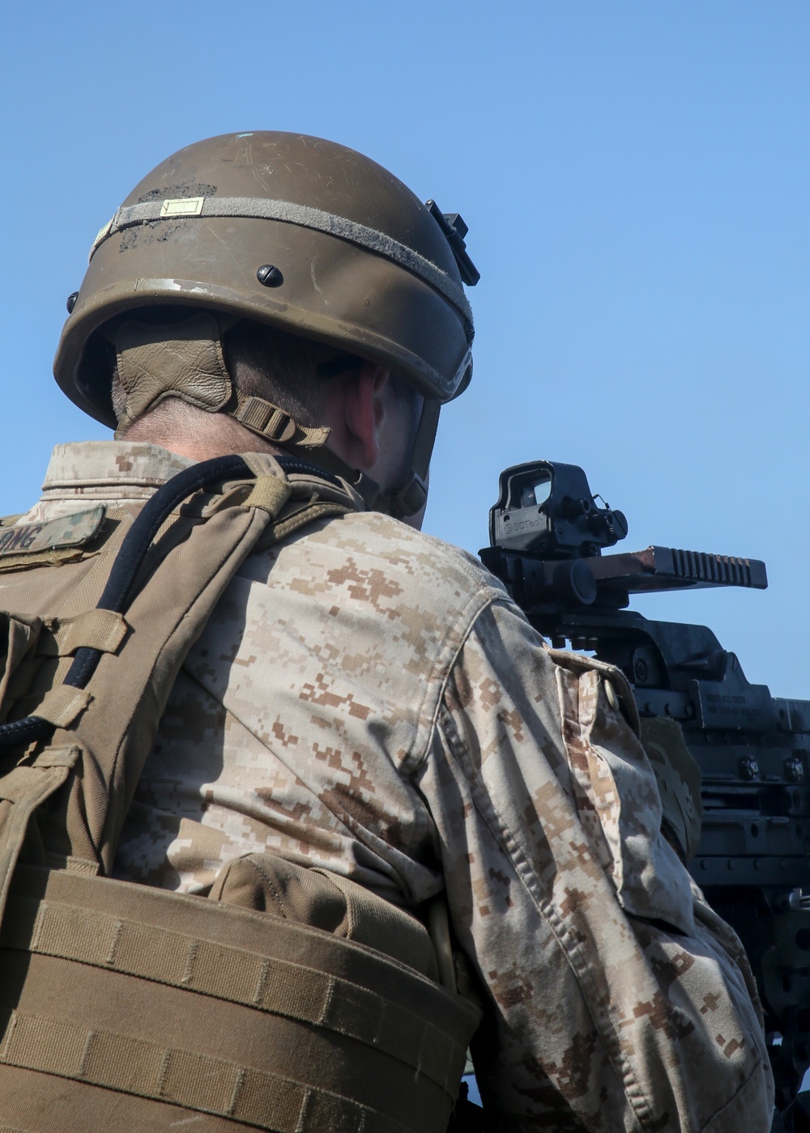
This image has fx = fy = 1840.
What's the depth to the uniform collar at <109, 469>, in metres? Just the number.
1.163
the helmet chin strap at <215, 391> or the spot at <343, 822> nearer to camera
spot at <343, 822>
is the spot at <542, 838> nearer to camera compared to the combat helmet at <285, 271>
yes
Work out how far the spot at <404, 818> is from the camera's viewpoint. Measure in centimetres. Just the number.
103.5
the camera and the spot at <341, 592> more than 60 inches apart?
no
